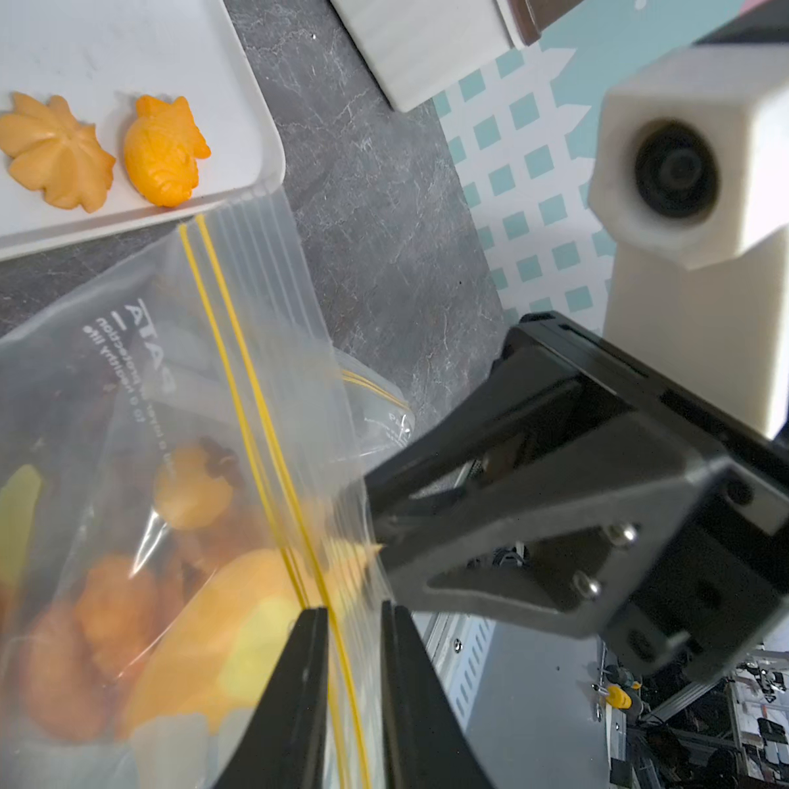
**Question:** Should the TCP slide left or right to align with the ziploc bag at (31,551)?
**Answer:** left

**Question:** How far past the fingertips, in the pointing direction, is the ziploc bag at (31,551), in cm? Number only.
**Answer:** 4.6

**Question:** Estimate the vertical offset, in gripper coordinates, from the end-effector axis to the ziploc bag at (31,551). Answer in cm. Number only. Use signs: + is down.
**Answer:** 2.7

